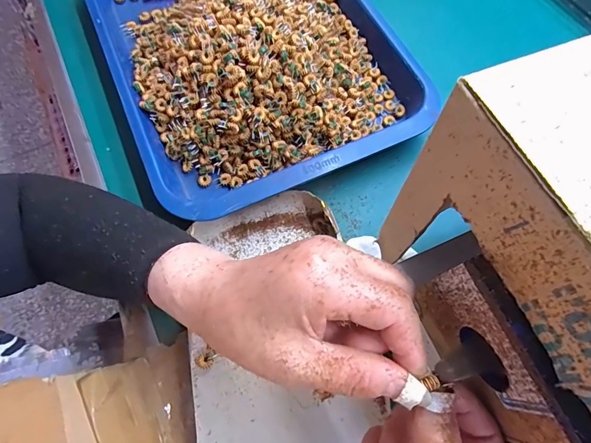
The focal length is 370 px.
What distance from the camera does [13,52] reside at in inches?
53.42

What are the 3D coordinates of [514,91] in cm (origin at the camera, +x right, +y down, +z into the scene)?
(8.4, -5.0, 14.0)

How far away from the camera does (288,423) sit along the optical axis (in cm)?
28.8

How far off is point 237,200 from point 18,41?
1.577 m

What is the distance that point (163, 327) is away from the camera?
310 mm

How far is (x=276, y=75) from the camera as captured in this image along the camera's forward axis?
0.336m

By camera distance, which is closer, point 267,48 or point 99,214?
point 99,214

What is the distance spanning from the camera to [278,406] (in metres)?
0.292

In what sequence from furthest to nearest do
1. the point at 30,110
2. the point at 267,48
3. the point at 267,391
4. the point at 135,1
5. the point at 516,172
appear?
1. the point at 30,110
2. the point at 135,1
3. the point at 267,48
4. the point at 267,391
5. the point at 516,172

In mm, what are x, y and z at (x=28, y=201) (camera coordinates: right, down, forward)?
(-195, -15, 267)

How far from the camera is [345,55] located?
403 millimetres

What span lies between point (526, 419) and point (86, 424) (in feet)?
0.782

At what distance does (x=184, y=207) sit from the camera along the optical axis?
322mm

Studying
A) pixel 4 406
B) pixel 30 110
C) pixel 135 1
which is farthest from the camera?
pixel 30 110

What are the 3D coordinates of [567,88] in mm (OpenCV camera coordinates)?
(104, -51, 140)

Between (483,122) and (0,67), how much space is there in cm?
171.6

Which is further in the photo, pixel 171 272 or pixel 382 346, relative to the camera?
pixel 171 272

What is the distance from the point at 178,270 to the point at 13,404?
0.332 feet

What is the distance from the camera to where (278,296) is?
0.168 m

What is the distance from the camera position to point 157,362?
0.302 metres

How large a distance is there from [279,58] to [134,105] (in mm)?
145

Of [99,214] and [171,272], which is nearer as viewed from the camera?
[171,272]

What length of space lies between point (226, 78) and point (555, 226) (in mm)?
289
